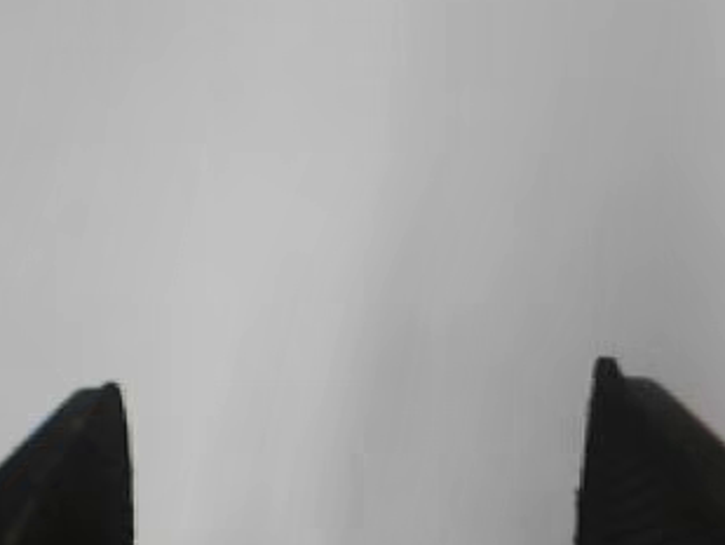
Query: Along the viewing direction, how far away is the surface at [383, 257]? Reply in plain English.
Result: Estimated at 13.4 inches.
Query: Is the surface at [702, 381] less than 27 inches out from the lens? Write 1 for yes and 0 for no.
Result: 1
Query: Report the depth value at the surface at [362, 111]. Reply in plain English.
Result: It's roughly 13.9 inches from the lens.
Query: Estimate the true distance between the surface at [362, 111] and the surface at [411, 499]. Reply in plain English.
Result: Around 4.6 inches.
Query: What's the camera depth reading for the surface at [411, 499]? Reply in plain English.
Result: The surface at [411, 499] sits about 12.7 inches away.
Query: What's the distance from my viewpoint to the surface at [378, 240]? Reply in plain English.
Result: The camera is 13.5 inches from the surface at [378, 240].
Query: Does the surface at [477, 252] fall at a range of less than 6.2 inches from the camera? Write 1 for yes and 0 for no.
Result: 0
